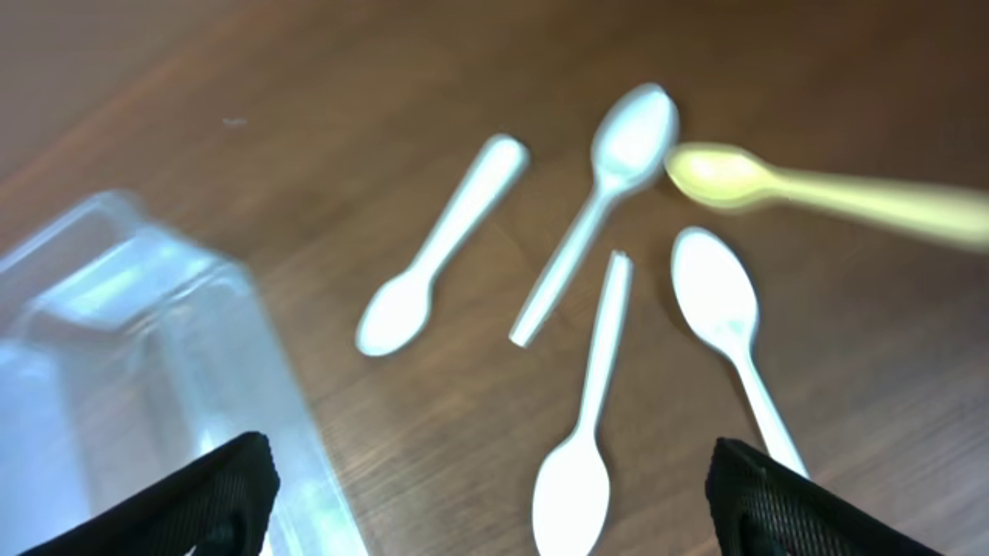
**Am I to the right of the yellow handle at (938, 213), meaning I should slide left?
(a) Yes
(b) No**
b

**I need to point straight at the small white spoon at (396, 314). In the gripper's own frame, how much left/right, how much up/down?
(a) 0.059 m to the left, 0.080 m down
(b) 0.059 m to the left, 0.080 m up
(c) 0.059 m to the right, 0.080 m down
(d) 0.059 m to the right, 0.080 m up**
a

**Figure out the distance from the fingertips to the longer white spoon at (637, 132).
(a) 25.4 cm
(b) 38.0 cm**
a

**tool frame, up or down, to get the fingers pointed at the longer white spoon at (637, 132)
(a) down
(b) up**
b

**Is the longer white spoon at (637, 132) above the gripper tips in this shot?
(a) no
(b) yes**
b

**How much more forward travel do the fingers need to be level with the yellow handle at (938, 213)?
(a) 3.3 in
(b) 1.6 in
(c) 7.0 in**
c

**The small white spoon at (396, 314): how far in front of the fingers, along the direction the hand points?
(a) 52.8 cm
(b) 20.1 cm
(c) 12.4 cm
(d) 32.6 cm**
b

